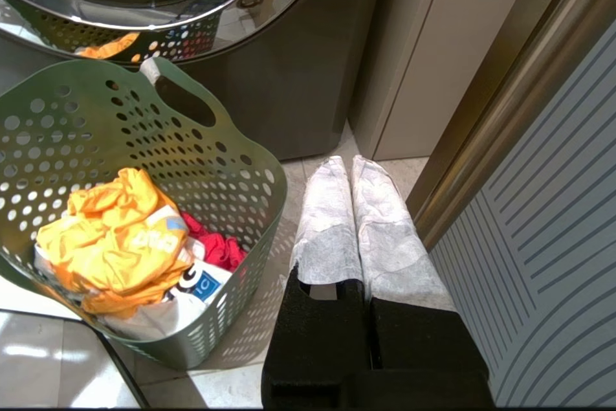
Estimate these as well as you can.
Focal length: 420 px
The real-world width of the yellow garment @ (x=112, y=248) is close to 20.0 cm.
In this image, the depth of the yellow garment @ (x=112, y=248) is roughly 63.2 cm.
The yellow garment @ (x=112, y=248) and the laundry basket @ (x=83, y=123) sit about 19.7 cm from each other.
